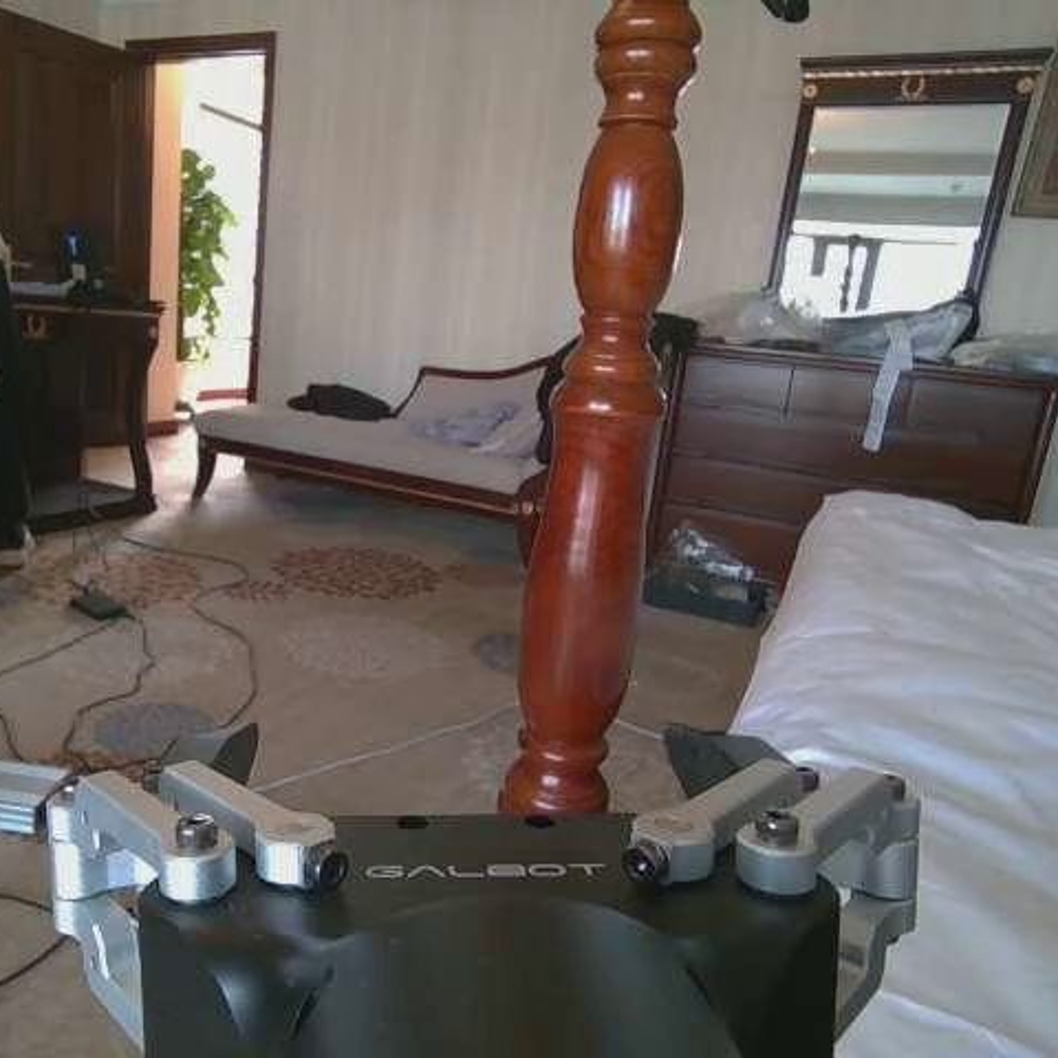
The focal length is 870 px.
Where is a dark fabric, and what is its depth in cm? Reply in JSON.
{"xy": [342, 402], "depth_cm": 399.4}
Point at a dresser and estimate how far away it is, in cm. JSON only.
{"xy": [763, 428], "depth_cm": 298.3}
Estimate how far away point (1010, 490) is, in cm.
268.3
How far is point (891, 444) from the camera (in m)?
2.800
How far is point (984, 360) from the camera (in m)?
2.703
